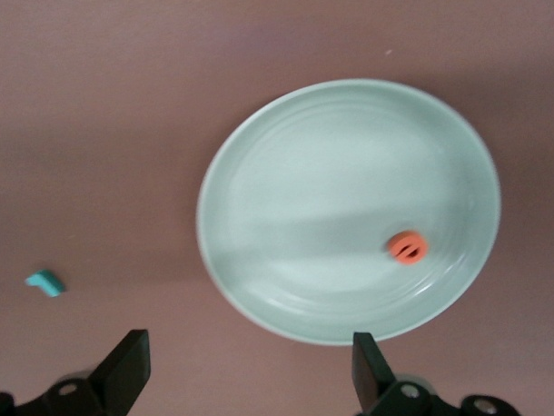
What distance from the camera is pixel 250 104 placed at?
0.229 meters

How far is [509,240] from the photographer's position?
0.256m

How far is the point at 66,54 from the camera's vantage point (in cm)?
22.3

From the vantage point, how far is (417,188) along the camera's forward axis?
0.241 metres

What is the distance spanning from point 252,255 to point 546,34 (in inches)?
9.09

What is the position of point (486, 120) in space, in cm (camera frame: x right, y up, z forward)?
(13.3, 5.6, 22.3)

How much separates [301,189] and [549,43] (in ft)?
0.553

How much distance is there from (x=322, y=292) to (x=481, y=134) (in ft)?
0.527

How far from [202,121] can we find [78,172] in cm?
10.4

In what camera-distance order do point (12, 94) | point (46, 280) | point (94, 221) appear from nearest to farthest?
point (12, 94) < point (94, 221) < point (46, 280)

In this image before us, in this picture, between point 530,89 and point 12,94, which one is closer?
point 530,89

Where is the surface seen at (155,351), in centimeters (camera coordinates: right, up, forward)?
(-11.6, -13.8, 33.3)

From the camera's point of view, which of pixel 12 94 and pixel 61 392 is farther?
pixel 12 94

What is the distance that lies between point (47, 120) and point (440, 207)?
28.0 centimetres

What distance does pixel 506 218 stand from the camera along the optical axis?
0.819 ft

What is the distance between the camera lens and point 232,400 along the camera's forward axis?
35.6 cm

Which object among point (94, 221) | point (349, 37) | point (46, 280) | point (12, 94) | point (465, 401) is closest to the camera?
point (465, 401)

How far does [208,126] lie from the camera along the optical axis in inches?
9.31

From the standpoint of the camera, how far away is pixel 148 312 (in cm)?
31.2

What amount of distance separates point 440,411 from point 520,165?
196 mm

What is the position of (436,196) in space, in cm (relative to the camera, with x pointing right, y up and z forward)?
(11.0, 0.8, 24.1)

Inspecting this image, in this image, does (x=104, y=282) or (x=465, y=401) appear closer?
(x=465, y=401)

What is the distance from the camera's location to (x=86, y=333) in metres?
0.329
